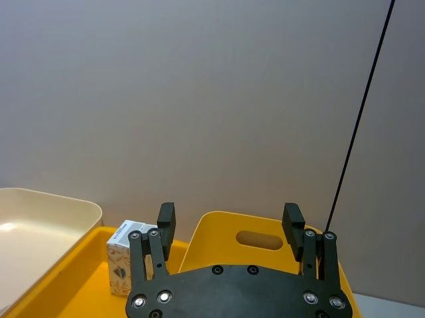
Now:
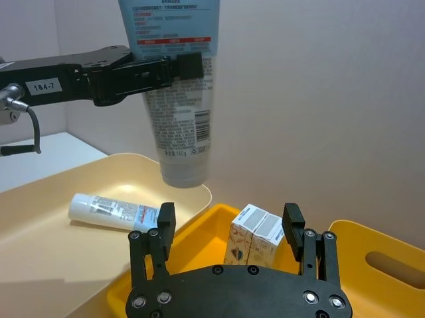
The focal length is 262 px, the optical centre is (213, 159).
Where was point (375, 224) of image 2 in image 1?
[237, 208]
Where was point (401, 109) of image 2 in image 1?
[231, 110]
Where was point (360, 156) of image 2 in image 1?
[212, 153]
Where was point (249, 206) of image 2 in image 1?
[125, 222]
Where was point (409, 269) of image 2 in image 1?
[268, 237]
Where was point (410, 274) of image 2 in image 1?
[270, 241]
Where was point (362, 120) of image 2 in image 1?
[206, 123]
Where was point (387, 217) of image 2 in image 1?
[244, 200]
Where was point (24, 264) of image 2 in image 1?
out of view
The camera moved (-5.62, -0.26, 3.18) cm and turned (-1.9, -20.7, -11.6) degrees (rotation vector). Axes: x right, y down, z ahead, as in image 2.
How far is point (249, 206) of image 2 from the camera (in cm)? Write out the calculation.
In image 1: (125, 222)
Lens distortion: small
Corrected for the turn = (125, 222) rotated by (1.9, 20.7, 11.6) degrees = (213, 201)
Shift in x = 213 - 249 = -36 px
Pixels from centre = 213 - 213 = 0 px
Depth = (focal length · move right - pixels from centre · move ahead) / shift = (262 · (-5.62) - 0 · 3.18) / (-36) = (-1472.44 - 0) / (-36) = -1472.44 / (-36) = 40.9 cm
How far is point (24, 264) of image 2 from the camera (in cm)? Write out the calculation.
In image 1: out of view, so can't triangulate
Depth by eye ≈ 38.0 cm
